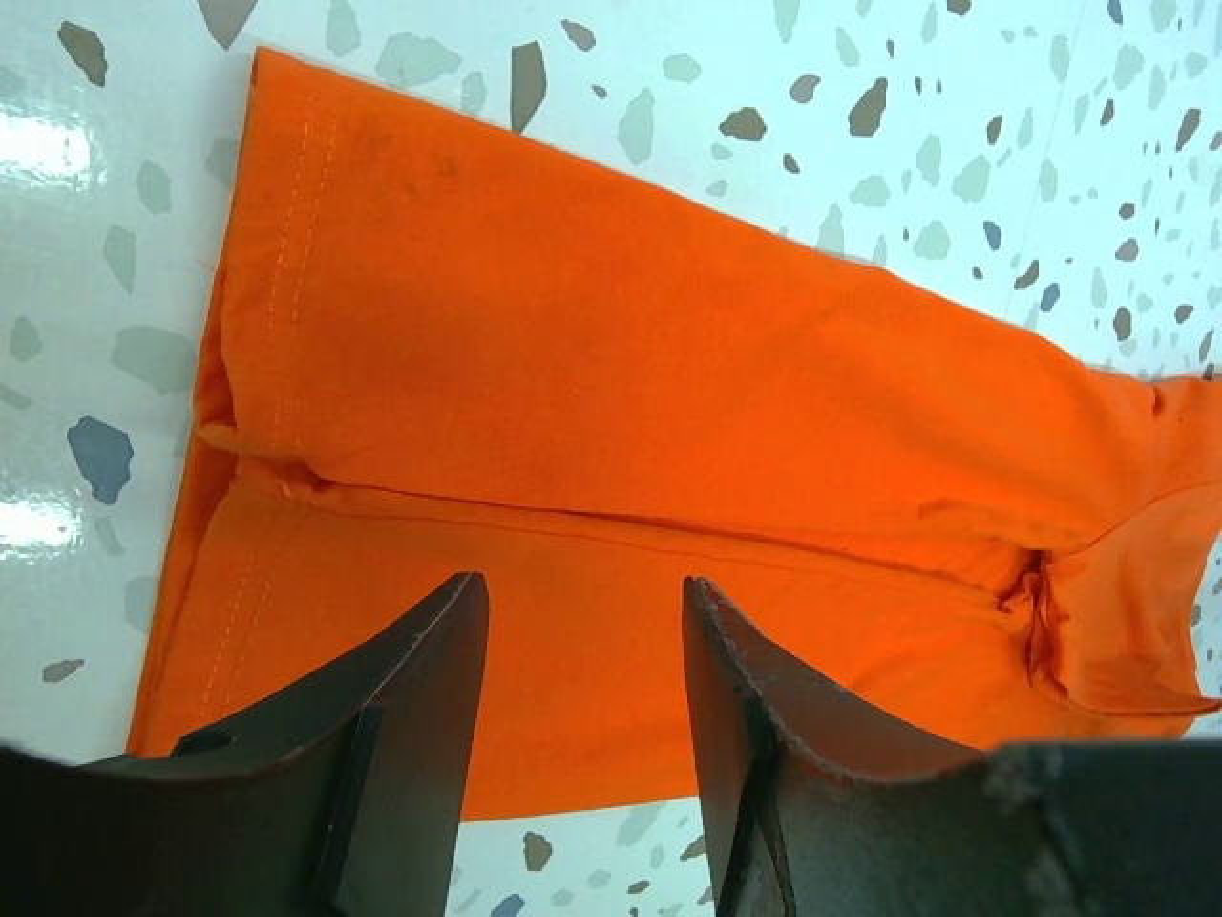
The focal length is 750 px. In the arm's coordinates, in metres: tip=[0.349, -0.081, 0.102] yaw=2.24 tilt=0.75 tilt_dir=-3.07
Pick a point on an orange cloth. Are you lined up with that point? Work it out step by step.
Orange cloth: pixel (489, 354)
Where the gripper would land if lowered straight down: (456, 485)
Offset right in the picture ≈ 0.012 m
Offset up in the picture ≈ 0.038 m
Picture right, in the arm's axes = (cos(yaw), sin(yaw)) = (cos(2.24), sin(2.24)) = (-0.620, 0.784)
Picture up, in the arm's axes = (-sin(yaw), cos(yaw)) = (-0.784, -0.620)
Move = offset right × picture right + offset up × picture up = 0.012 × (-0.620, 0.784) + 0.038 × (-0.784, -0.620) = (-0.037, -0.014) m
Goal = tip + move = (0.349, -0.081) + (-0.037, -0.014) = (0.312, -0.095) m
Distance to move = √((-0.037)² + (-0.014)²) = 0.040 m
Lined up (within 0.02 m)? 0.040 ≥ 0.02, so no
